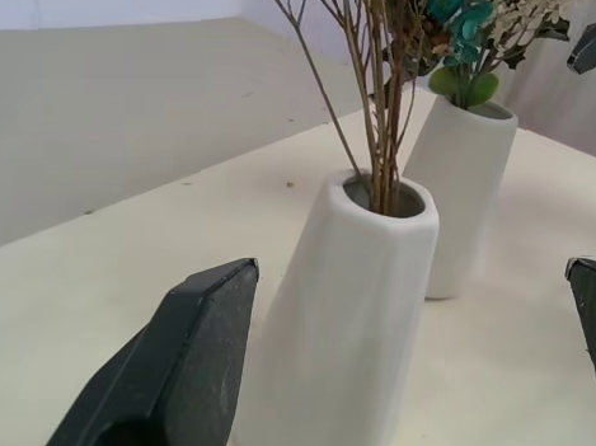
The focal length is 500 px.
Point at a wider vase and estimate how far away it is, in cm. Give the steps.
Pixel: (328, 357)
Opposite edges: (264, 324), (409, 356)
Size in pixels = √((409 - 264)² + (356 - 324)²) = 148 px
Real size ≈ 6.0 cm
Distance = focal length × real size / size in pixels = 500 × 6.0 / 148 = 20.3 cm
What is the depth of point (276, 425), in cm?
20.5
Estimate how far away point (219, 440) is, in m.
0.08
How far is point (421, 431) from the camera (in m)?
0.27
